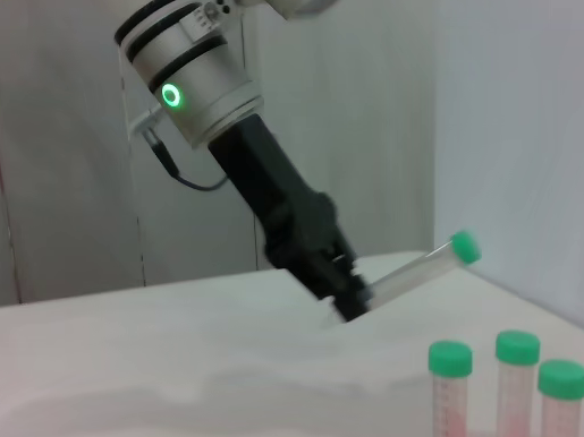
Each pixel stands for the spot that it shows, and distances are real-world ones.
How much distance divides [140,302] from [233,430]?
307 mm

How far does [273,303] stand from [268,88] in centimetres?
133.0

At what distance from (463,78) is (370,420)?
49.0cm

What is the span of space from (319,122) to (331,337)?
103.6cm

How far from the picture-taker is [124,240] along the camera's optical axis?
226.6 centimetres

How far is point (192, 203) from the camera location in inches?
90.41

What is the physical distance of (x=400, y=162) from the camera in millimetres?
1304

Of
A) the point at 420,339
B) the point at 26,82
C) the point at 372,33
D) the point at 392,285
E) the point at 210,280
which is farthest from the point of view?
the point at 26,82

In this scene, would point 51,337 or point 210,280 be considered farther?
point 210,280

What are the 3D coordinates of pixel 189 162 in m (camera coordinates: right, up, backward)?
(-0.336, 0.185, -2.270)

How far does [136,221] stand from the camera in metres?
2.265

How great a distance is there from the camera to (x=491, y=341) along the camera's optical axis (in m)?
0.677

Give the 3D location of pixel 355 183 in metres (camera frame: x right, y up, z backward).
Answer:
(0.139, 0.076, -1.495)

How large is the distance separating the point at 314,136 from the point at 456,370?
55.15 inches

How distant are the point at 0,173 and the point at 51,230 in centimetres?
22.8

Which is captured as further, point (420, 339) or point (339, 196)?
point (339, 196)

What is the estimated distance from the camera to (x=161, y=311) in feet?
2.505

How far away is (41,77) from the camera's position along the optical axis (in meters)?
2.101

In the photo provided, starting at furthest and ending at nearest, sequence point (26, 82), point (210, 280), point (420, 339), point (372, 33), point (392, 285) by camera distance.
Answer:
point (26, 82)
point (372, 33)
point (210, 280)
point (420, 339)
point (392, 285)

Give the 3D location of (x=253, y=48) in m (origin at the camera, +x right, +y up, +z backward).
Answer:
(-0.120, 0.531, -2.133)

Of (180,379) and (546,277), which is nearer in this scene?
(180,379)

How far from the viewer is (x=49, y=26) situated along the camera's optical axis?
2.077 metres

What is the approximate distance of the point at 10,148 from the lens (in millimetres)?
2120
